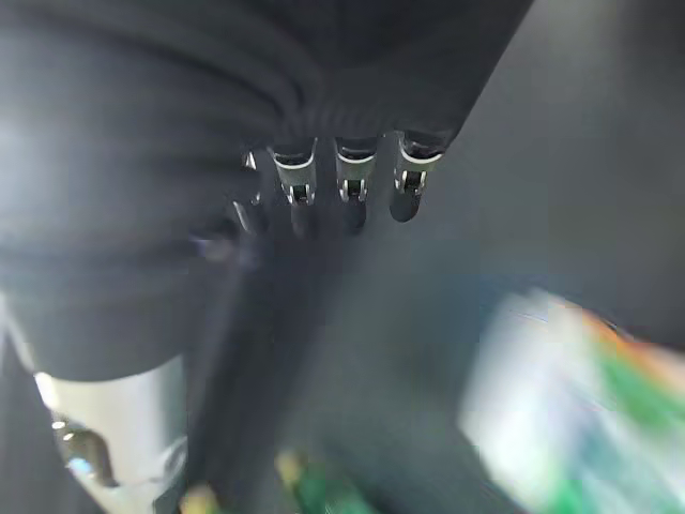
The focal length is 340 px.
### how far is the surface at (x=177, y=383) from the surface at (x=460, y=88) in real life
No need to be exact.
About 3 inches apart.

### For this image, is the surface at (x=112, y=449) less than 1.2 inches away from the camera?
no

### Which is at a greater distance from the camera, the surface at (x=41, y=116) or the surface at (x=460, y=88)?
The surface at (x=460, y=88), by depth.

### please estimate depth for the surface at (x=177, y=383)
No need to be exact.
That's 3 inches.

